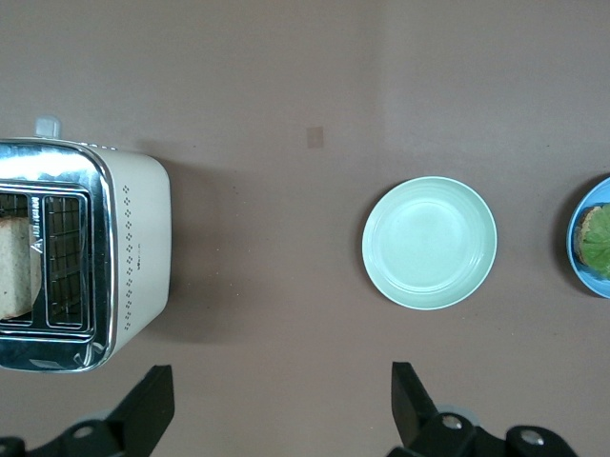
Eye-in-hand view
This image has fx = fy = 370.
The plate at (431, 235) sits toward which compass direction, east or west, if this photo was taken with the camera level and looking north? east
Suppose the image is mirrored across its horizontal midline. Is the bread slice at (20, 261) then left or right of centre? left
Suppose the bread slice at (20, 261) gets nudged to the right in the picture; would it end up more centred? yes
